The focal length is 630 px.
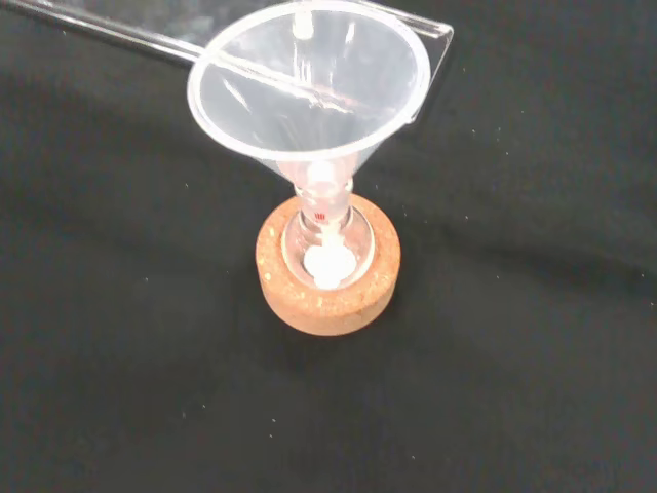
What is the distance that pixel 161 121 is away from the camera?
0.417 meters

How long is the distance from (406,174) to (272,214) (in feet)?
0.328

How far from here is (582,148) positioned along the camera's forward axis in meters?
0.416

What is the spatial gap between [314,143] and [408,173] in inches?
5.56

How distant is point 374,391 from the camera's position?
33.2 centimetres

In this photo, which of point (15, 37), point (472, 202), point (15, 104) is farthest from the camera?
point (15, 37)

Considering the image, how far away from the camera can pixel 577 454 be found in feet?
1.050

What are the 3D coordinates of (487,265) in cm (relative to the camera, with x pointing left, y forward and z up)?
(-9.2, 37.1, -1.1)

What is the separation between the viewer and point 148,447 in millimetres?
315

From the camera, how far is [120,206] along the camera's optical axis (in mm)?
384

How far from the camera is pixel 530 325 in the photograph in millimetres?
354

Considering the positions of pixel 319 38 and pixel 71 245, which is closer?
pixel 319 38

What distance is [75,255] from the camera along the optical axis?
36.7 cm

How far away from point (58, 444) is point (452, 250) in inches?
9.35

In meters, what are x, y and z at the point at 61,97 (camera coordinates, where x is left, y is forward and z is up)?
(0.182, 0.425, 0.101)

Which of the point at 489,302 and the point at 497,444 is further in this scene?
the point at 489,302

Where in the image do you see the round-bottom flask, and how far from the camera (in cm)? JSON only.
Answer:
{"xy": [326, 254], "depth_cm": 32.2}

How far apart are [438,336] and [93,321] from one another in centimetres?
19.0
